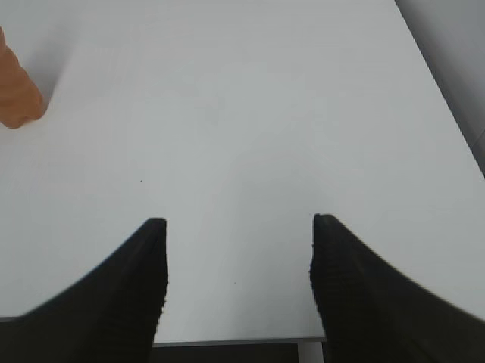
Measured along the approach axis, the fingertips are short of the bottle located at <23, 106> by 0.326 m.
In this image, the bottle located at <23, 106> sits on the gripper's left.
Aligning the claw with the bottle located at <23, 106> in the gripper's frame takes 0.242 m left and 0.040 m down.
